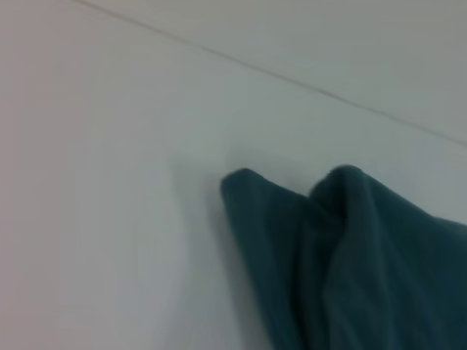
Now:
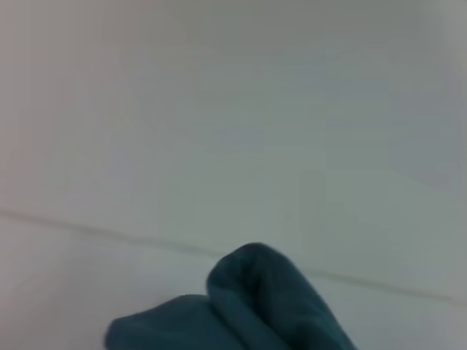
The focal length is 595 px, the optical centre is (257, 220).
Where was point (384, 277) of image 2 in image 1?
[366, 105]
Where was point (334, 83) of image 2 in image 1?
out of view
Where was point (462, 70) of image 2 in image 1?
out of view
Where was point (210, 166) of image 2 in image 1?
out of view
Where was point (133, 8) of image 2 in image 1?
out of view
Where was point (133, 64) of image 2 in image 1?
out of view
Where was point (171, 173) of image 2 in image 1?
out of view
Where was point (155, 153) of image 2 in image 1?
out of view
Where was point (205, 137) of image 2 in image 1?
out of view
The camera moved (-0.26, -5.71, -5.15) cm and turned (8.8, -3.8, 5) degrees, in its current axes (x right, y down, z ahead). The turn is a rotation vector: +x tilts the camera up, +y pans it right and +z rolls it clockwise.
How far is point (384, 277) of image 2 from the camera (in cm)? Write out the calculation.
In image 1: (366, 105)
Lens distortion: small
Without the rotation = (366, 105) rotated by (-8.8, 3.8, -5) degrees = (398, 186)
Shift in y = 186 - 277 = -91 px
Pixels from centre = 186 - 220 = -34 px
Depth = (focal length × move down - pixels from centre × move ahead) / shift = (595 × (-5.71) - (-34) × (-5.15)) / (-91) = (-3397.45 - 175.1) / (-91) = -3572.55 / (-91) = 39.3 cm
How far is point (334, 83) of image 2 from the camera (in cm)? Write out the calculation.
In image 1: out of view, so can't triangulate
Depth ≈ 54.8 cm
